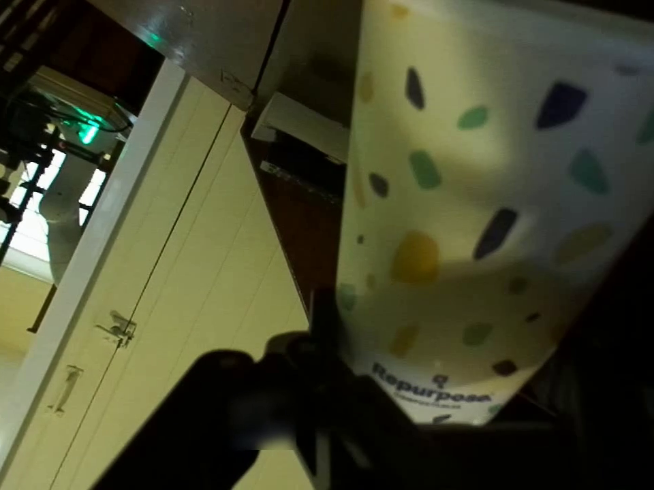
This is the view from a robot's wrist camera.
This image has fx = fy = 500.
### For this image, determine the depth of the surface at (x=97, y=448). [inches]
I'd estimate 37.9 in.

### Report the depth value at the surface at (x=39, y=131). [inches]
It's roughly 71.7 in from the lens.

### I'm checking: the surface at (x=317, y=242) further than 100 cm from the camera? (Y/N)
N.

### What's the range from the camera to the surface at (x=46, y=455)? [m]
The camera is 0.944 m from the surface at (x=46, y=455).

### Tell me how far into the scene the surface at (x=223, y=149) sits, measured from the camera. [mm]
Its depth is about 979 mm.

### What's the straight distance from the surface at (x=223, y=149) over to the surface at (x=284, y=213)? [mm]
My estimate is 475 mm.

